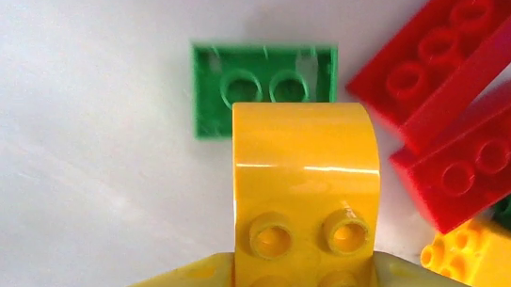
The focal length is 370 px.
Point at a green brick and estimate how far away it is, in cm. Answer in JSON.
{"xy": [266, 73], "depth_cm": 12.4}
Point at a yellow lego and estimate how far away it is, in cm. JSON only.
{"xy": [306, 158], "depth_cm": 7.9}
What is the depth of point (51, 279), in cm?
15.1
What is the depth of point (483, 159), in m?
0.137
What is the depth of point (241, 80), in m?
0.125
